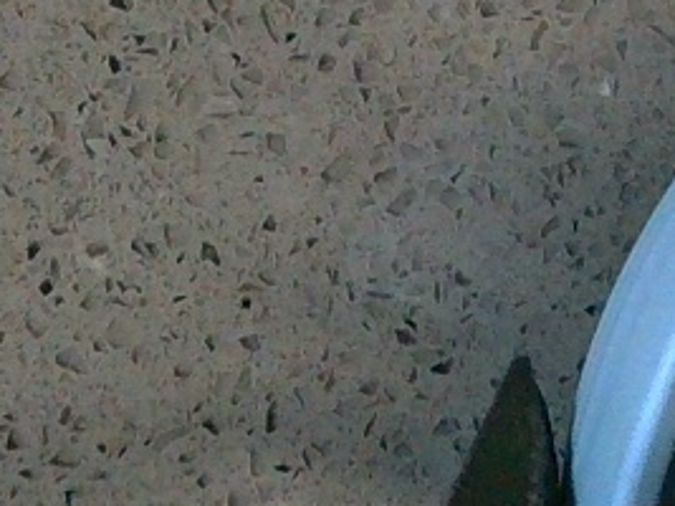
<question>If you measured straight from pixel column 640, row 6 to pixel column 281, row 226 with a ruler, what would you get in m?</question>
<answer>Looks like 0.057 metres.</answer>
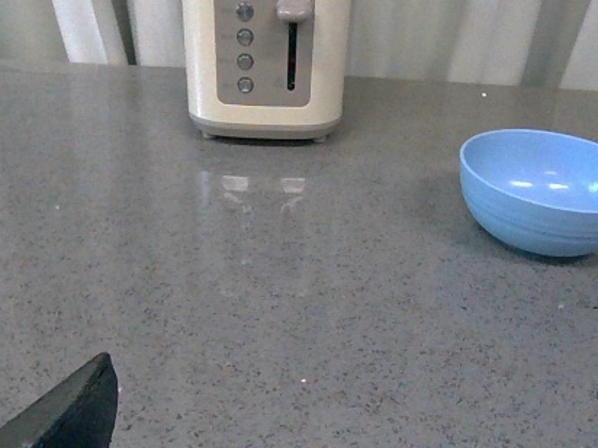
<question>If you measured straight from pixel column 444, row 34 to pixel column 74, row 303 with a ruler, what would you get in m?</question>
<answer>Looks like 0.612 metres.</answer>
